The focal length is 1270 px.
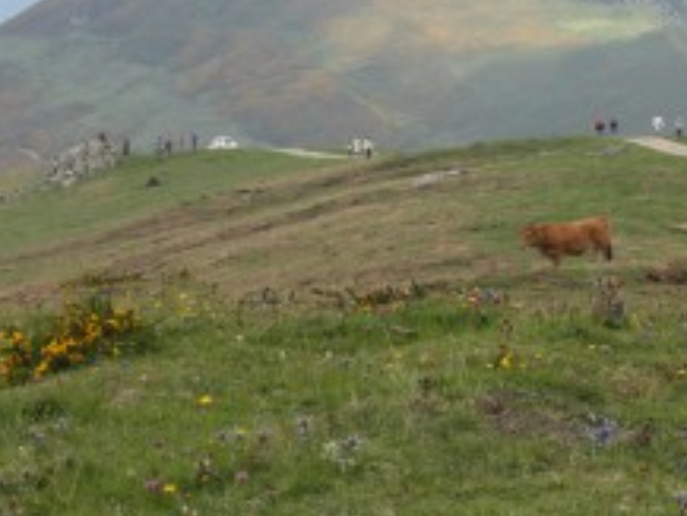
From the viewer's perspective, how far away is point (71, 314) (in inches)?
882

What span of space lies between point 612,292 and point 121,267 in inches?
1654

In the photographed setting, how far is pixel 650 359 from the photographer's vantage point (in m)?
20.1

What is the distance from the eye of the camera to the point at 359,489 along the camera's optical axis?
1532 cm

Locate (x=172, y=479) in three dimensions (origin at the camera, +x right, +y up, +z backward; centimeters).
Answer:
(-202, -268, -1586)

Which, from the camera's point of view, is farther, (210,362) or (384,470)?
(210,362)

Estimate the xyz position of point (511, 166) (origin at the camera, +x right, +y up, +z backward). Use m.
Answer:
(9.90, 5.41, -74.42)

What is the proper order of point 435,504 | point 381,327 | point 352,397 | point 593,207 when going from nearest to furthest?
point 435,504 → point 352,397 → point 381,327 → point 593,207

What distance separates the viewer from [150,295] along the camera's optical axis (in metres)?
31.5

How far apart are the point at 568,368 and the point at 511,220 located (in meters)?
35.1

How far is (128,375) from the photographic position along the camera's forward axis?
19975mm

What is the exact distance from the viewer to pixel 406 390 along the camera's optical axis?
18.1m

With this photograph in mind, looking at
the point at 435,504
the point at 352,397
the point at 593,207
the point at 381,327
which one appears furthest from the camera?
the point at 593,207

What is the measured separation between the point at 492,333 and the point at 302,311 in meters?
4.54

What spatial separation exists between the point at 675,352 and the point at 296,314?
7.16 meters

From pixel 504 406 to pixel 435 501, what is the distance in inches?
121

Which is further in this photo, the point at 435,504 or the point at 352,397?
the point at 352,397

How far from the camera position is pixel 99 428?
17.6 metres

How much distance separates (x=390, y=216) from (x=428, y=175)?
51.8 feet

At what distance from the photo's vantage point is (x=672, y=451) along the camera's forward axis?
16619 mm

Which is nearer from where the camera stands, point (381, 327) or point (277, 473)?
point (277, 473)

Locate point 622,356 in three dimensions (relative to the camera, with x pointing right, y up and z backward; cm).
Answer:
(452, -161, -2030)

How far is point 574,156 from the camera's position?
76490 mm
